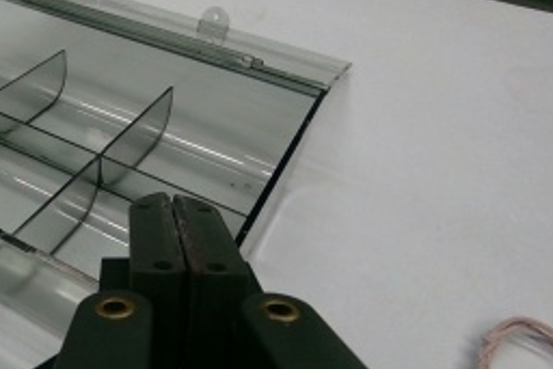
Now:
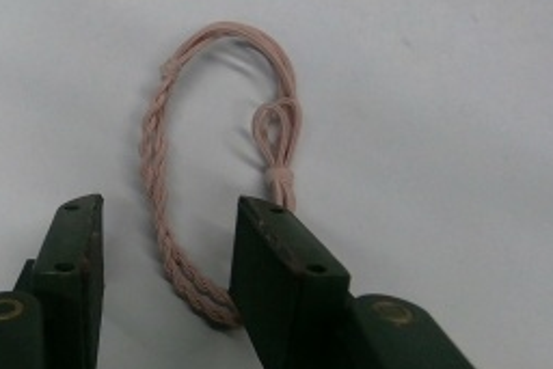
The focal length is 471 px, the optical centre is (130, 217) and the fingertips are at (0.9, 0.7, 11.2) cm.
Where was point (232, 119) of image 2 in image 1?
out of view
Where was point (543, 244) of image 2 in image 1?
out of view
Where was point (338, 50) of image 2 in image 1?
out of view
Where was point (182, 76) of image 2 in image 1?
[497, 345]
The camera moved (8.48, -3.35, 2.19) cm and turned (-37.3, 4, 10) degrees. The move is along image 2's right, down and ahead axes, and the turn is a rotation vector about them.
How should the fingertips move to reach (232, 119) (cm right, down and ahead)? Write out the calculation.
Same point in image 1: out of view, so can't triangulate
Depth by eye ≈ 11.9 cm
Right of the camera = (x - centre x) · depth / focal length = (232 - 130) · 11.9 / 471 = 2.6 cm
Down from the camera = (y - centre y) · depth / focal length = (119 - 217) · 11.9 / 471 = -2.5 cm
From the fingertips = (right, down, depth) - fingertips = (2.6, -2.5, 11.9) - (0.9, 0.7, 11.2) = (1.7, -3.2, 0.7) cm
Would closing now pinch that exact spot? no
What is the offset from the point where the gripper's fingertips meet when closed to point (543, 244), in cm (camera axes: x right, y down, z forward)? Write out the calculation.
Same point in image 1: out of view, so can't triangulate
Depth by eye ≈ 11.9 cm
Right of the camera = (x - centre x) · depth / focal length = (543 - 130) · 11.9 / 471 = 10.4 cm
Down from the camera = (y - centre y) · depth / focal length = (244 - 217) · 11.9 / 471 = 0.7 cm
From the fingertips = (right, down, depth) - fingertips = (10.4, 0.7, 11.9) - (0.9, 0.7, 11.2) = (9.5, 0.0, 0.7) cm
Would closing now pinch that exact spot? no
